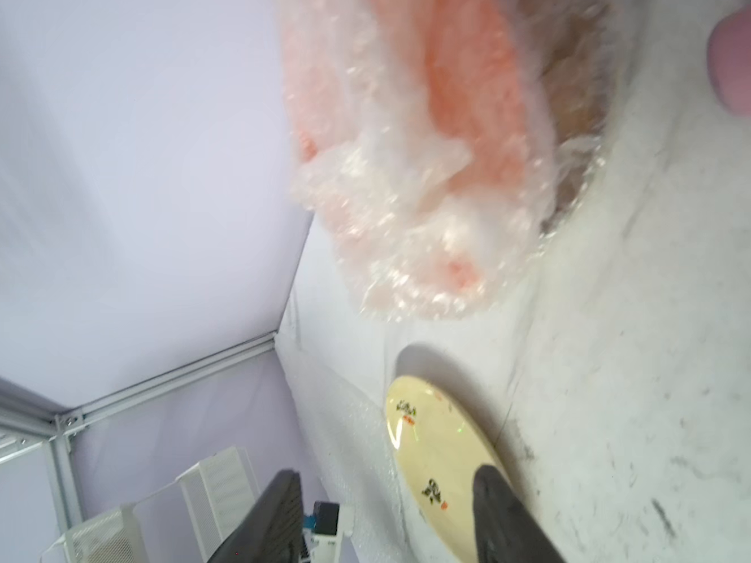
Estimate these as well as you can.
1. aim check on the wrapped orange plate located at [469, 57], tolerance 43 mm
no
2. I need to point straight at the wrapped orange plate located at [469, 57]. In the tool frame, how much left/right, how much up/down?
right: 25 mm; up: 91 mm
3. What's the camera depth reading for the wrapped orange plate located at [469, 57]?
114 mm
